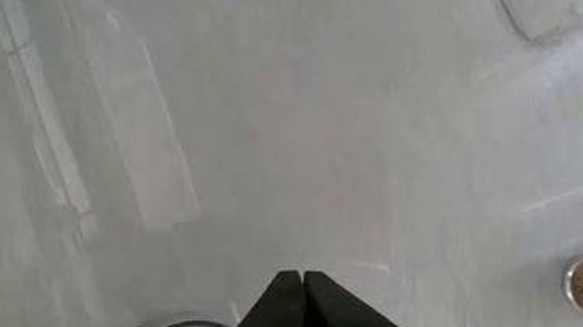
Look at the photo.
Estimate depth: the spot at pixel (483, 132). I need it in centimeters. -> 35.7
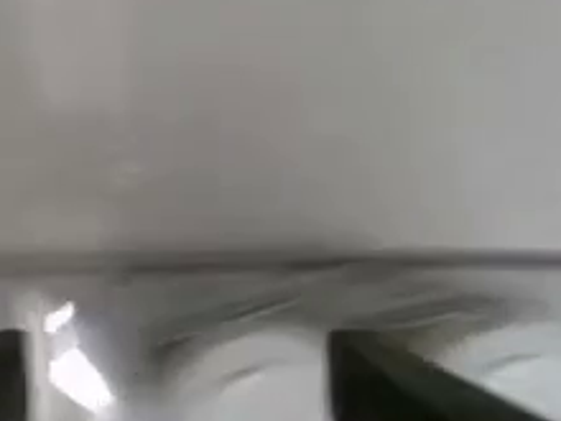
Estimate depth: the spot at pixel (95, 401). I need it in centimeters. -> 26.3
